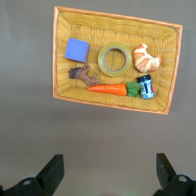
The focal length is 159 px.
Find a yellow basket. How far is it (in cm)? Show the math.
Location: (169, 69)
Opposite edges: (52, 52), (176, 70)
Size in the image = sqrt((176 - 52)^2 + (70 - 52)^2) = 125 px
Actual size: about 39.3 cm
Depth = focal length * actual size / size in the image = 159 * 39.3 / 125 = 50.0 cm
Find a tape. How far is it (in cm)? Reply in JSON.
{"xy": [114, 60], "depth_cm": 55.4}
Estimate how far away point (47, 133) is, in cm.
60.7
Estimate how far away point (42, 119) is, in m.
0.598
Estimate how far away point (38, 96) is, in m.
0.582
